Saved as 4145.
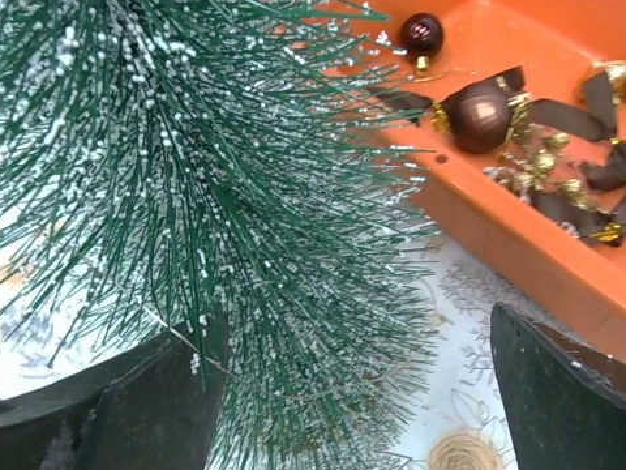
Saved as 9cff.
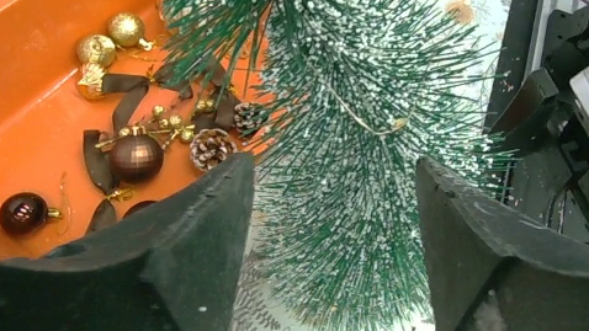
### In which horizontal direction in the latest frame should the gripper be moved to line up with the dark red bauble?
left

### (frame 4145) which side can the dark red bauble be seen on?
right

